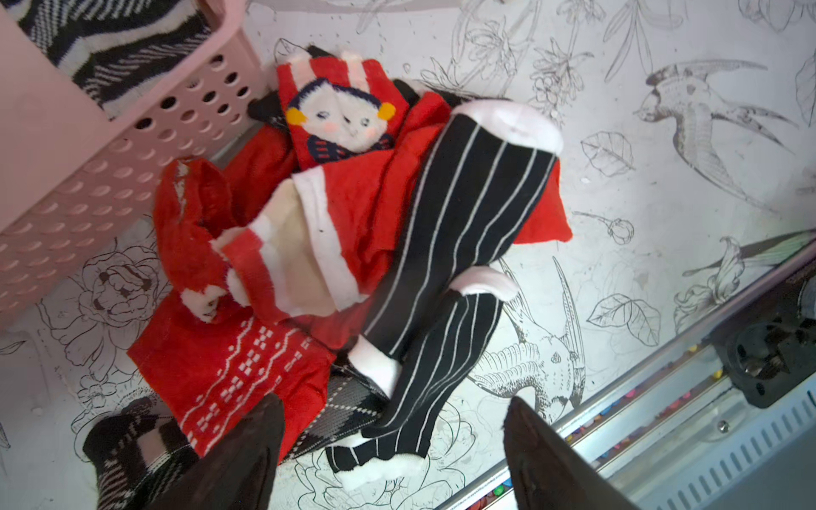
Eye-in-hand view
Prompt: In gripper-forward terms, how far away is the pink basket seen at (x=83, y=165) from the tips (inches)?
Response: 2.5in

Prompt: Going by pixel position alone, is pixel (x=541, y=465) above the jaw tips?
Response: no

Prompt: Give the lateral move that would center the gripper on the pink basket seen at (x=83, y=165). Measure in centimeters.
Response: 13.4cm left

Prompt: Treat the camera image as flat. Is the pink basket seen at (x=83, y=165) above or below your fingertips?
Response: above

